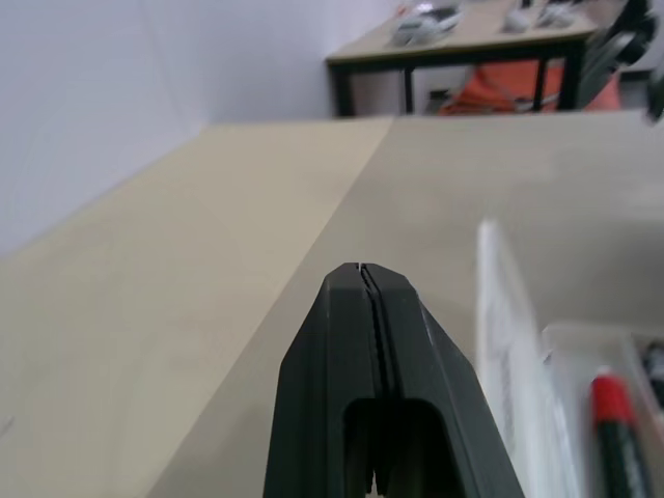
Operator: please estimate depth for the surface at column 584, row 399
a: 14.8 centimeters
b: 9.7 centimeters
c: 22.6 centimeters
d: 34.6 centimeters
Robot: c
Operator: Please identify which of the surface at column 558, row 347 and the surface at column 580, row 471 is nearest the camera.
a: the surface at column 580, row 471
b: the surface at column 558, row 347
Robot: a
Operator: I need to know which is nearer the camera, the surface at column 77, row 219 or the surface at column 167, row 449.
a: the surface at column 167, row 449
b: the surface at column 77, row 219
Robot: a
